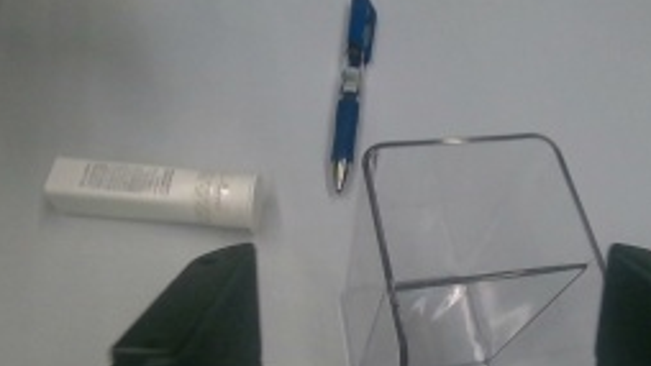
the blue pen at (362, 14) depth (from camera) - 12.8in.
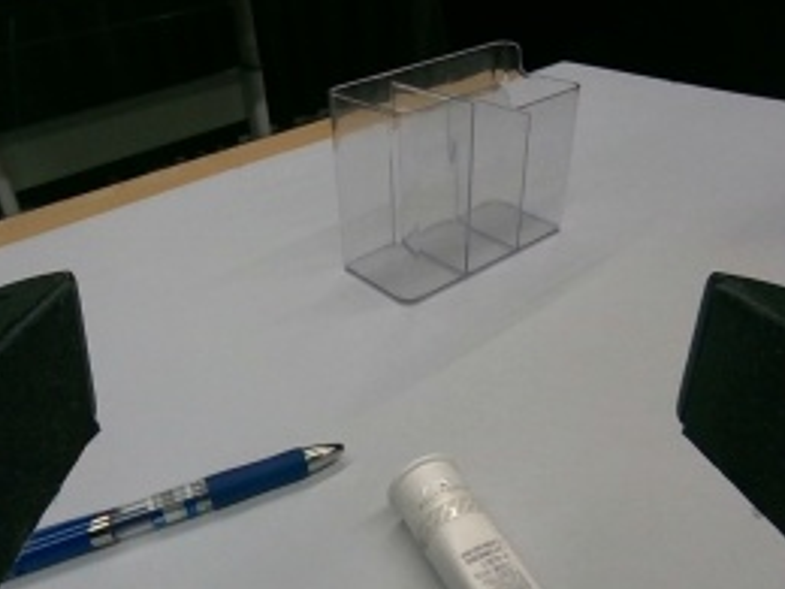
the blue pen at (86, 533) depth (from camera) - 9.2in.
